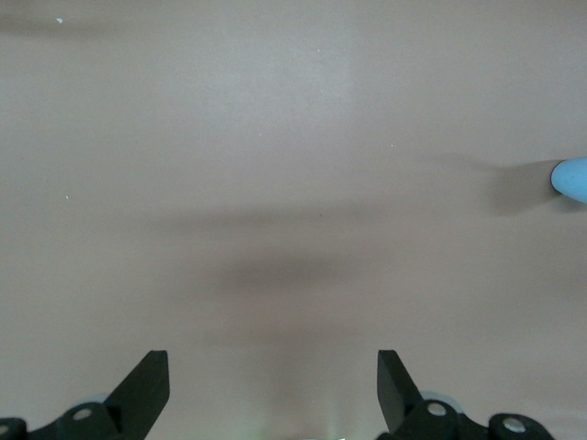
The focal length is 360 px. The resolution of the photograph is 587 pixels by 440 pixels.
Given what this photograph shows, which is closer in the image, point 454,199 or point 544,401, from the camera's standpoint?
point 454,199

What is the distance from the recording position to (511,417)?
3.94 inches

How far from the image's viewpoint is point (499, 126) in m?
0.557

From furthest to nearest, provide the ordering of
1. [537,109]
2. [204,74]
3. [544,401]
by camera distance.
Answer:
[544,401] → [537,109] → [204,74]

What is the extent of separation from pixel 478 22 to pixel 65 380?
2.955 feet

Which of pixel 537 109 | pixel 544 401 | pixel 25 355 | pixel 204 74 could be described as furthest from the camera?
pixel 544 401

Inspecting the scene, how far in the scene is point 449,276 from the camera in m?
0.618

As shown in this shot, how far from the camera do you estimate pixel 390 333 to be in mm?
641

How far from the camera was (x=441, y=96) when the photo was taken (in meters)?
0.541

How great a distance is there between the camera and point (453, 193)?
58.1 cm

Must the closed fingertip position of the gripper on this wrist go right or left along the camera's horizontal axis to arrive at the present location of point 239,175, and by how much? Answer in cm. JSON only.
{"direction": "left", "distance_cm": 7.8}

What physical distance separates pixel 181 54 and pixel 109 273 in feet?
1.196

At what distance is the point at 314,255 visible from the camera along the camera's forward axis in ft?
1.954

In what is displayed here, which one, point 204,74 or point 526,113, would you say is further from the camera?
point 526,113

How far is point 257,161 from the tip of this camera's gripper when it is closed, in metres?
0.422

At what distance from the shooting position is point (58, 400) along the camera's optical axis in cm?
64.1

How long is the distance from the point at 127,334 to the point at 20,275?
0.194m

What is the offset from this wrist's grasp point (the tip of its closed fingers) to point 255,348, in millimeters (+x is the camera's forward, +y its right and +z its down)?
(471, -63, 162)

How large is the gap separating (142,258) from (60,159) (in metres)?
0.193

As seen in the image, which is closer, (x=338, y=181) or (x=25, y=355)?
(x=338, y=181)

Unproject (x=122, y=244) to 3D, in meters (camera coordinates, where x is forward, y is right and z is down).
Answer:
(0.574, -0.282, 0.033)

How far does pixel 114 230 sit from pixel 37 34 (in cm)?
29.3

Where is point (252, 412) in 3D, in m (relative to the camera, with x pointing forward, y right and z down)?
(0.671, -0.083, 0.359)

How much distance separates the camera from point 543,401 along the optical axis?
0.698 meters

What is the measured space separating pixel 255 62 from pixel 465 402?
28.51 inches

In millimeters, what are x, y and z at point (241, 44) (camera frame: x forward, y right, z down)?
(508, -79, -258)

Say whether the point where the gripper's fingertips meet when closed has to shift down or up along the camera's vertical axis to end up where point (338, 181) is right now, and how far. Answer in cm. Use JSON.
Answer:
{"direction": "up", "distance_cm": 12.9}
